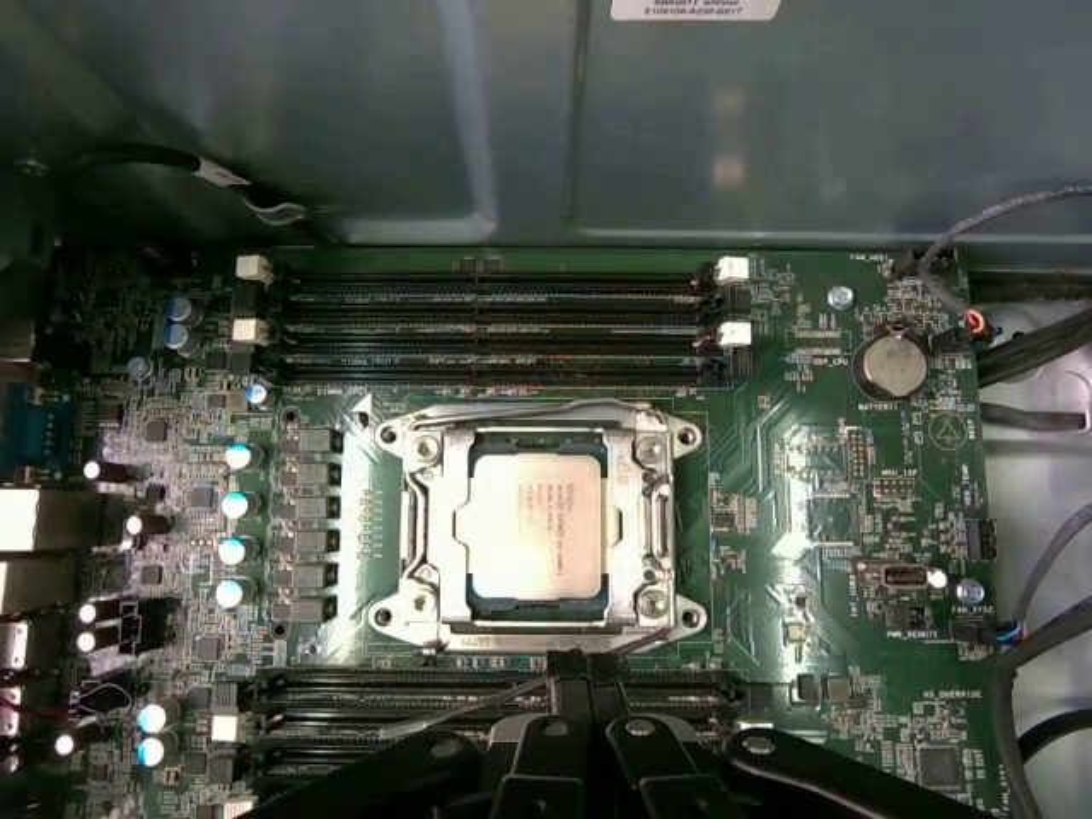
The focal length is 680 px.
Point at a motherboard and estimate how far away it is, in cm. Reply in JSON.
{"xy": [393, 473], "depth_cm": 21.2}
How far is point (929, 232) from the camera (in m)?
0.21
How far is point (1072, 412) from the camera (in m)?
0.23
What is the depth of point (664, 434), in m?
0.21
